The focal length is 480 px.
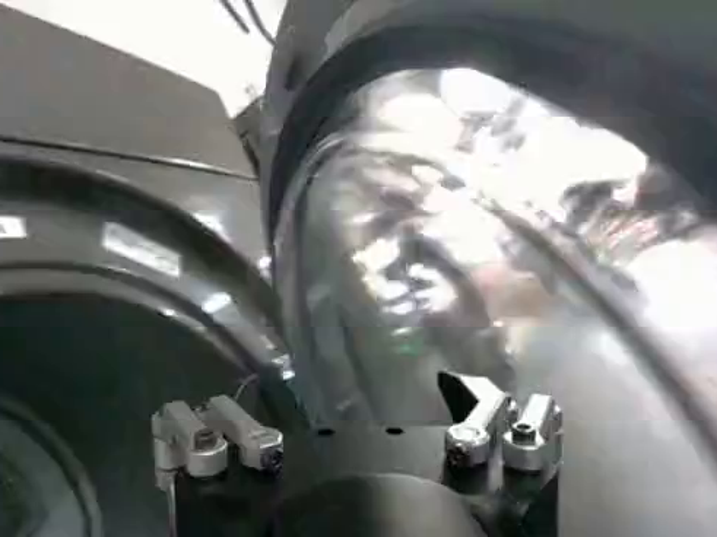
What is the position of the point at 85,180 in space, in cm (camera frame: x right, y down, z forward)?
(-21.4, -6.9, 36.5)

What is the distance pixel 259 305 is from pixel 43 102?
249 mm

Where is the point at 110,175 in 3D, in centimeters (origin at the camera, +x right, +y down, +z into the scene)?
(-21.1, -7.9, 39.7)

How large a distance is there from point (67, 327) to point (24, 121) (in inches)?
6.34

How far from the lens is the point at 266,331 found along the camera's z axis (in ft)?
1.511

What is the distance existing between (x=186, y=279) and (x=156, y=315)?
40 mm

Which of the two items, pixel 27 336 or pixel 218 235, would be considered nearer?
pixel 27 336

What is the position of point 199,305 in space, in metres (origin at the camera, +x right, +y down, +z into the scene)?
(-0.143, 0.033, 0.425)

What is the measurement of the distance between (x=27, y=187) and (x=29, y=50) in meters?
0.147

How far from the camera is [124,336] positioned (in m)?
0.379

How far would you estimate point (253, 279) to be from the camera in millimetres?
474

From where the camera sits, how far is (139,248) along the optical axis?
0.390 m

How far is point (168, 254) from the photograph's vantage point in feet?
1.348

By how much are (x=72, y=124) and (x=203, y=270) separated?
16.3 cm

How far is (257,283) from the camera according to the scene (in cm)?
47.6

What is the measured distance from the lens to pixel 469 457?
145mm

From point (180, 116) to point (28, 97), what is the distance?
0.552 ft

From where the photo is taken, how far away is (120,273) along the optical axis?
0.372m

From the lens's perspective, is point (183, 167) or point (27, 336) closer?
point (27, 336)

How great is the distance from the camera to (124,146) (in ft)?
1.406
